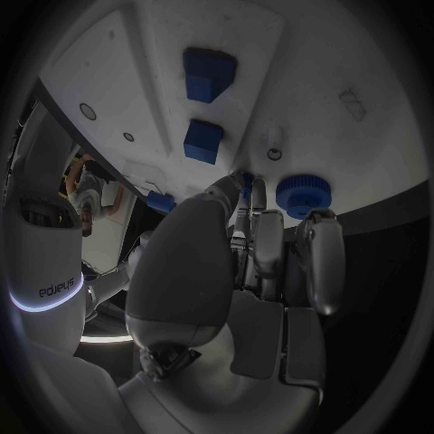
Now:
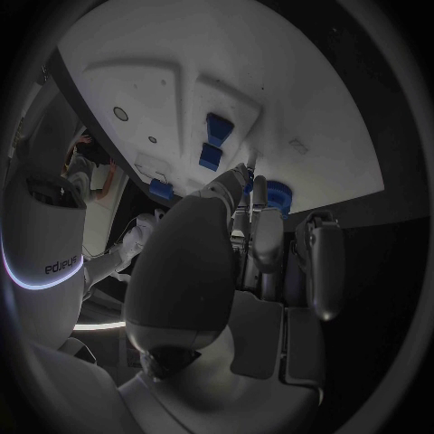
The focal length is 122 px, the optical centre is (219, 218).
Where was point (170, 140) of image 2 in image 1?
[146, 131]
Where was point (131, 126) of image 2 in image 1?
[103, 124]
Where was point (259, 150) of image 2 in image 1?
[287, 119]
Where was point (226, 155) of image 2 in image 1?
[231, 137]
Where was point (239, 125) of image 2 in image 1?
[246, 58]
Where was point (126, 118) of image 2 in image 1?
[94, 116]
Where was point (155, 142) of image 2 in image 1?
[133, 139]
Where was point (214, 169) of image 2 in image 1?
[212, 161]
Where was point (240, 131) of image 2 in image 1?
[250, 75]
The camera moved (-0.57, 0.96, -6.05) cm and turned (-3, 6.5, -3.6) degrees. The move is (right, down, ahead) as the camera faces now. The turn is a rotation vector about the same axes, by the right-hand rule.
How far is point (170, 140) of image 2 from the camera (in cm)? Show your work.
In image 1: (146, 131)
Lens distortion: too large to triangulate
Depth by eye ≈ 13.3 cm
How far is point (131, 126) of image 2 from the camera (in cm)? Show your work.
In image 1: (103, 124)
Lens distortion: too large to triangulate
Depth by eye ≈ 11.6 cm
